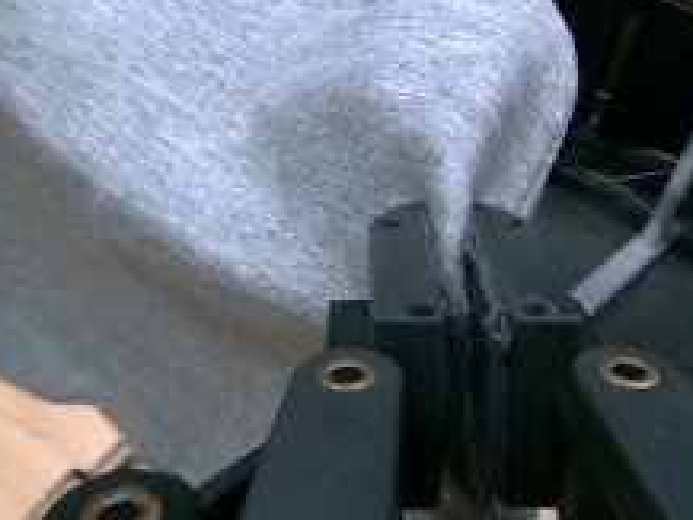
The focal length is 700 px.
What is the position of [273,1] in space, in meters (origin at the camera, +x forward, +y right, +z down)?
(0.171, -0.018, -0.065)

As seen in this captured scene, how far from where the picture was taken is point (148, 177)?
0.505ft

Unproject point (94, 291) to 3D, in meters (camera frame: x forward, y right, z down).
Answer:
(0.178, -0.063, 0.008)

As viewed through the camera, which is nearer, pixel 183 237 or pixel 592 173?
pixel 183 237

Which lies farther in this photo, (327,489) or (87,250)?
(87,250)

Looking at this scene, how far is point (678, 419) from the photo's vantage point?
0.06 m

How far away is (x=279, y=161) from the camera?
0.14m

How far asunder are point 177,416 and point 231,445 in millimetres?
20

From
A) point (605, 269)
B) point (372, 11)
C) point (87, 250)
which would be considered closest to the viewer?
point (372, 11)

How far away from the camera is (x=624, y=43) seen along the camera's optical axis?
1844 mm

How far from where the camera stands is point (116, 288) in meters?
0.17

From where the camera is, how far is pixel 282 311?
124 mm

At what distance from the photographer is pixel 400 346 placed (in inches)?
2.98

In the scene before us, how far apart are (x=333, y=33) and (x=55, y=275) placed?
0.10m

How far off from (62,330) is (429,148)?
12.1cm

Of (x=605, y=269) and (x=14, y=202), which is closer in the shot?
(x=14, y=202)

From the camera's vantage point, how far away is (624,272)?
5.141 feet

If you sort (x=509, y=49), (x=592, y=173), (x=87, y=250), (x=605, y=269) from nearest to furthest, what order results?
(x=509, y=49), (x=87, y=250), (x=605, y=269), (x=592, y=173)

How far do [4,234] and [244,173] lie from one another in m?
0.08

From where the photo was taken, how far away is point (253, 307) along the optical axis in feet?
0.42

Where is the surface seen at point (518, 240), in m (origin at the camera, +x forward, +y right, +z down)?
(0.093, 0.023, -0.003)

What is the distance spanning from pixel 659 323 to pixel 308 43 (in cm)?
152.3

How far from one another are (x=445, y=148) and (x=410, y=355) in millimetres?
45
